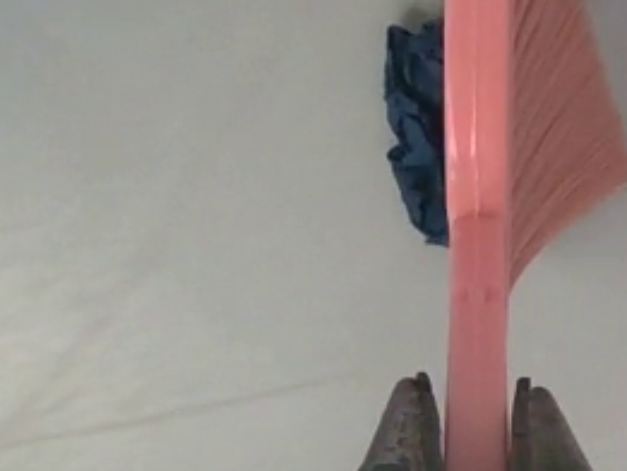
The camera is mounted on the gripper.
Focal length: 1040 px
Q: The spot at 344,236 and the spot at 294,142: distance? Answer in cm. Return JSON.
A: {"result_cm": 2.7}
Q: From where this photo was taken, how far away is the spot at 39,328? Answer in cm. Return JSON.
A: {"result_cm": 28.3}
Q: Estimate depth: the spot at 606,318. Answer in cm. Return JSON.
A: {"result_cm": 27.2}
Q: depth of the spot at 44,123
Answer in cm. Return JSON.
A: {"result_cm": 26.6}
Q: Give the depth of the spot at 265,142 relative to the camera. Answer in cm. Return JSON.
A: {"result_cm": 26.4}
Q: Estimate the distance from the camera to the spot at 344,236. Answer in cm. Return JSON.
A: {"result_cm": 27.0}
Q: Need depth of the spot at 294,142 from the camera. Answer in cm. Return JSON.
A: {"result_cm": 26.3}
